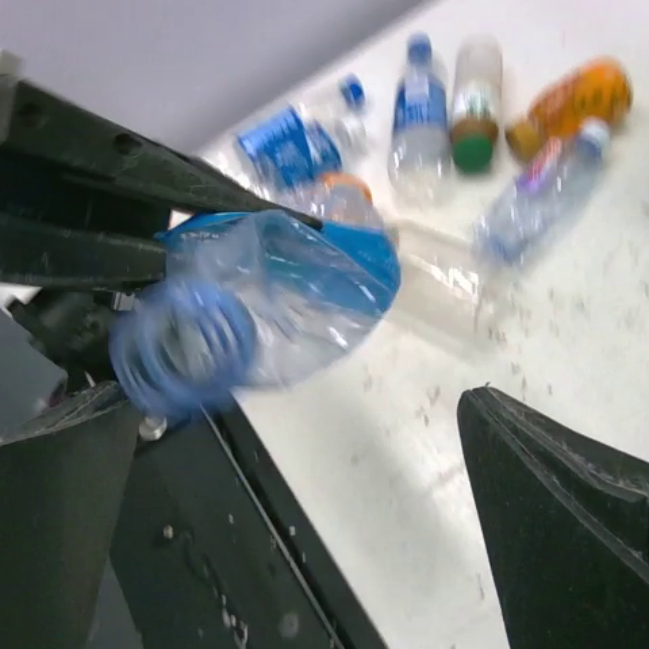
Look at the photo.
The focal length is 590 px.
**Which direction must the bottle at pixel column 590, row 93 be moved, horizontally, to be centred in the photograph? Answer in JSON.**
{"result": "left"}

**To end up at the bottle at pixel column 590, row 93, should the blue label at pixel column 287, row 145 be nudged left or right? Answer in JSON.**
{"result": "right"}

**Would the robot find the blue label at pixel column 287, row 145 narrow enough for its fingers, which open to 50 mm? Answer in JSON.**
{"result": false}

